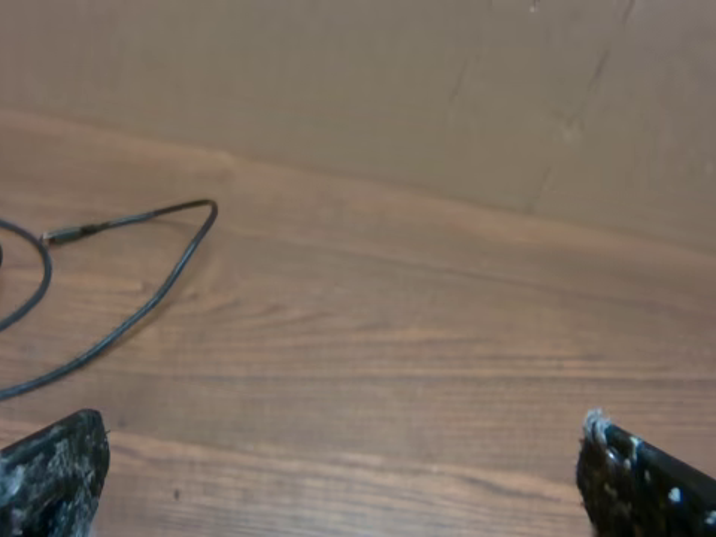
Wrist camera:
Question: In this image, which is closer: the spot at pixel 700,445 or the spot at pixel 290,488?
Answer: the spot at pixel 290,488

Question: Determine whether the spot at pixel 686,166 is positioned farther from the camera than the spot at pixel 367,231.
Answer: yes

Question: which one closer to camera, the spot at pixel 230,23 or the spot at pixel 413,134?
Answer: the spot at pixel 230,23

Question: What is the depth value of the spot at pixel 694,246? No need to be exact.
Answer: about 67 cm

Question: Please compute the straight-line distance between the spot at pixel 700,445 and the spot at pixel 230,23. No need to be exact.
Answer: about 55 cm

